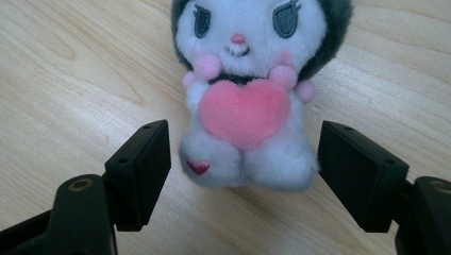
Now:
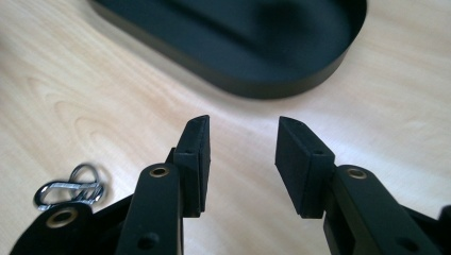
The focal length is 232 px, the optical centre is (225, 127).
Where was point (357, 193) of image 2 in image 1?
on the gripper
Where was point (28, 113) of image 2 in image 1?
out of view
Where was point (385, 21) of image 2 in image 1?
out of view
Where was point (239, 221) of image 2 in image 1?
[145, 58]
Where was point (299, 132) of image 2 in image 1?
on the gripper
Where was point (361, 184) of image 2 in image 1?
on the gripper
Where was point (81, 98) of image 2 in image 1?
out of view
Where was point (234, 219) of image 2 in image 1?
[139, 56]
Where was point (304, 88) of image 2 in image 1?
out of view
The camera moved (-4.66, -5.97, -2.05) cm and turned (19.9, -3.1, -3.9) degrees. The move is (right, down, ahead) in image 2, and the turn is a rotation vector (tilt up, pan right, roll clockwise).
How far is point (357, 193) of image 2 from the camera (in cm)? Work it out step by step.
Match in image 1: it moves with the camera, so can't triangulate
Depth by eye ≈ 6.1 cm
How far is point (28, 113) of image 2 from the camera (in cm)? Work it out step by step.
Match in image 1: out of view, so can't triangulate
Depth by eye ≈ 20.8 cm
